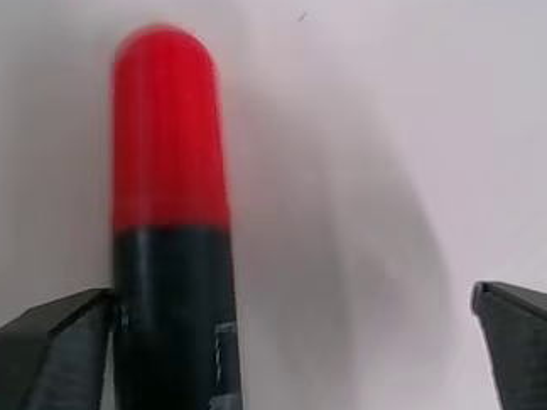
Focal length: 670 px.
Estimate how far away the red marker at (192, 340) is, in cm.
9.3
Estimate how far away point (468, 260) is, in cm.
11.3
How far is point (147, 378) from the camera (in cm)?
9.1
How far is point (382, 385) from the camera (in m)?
0.11
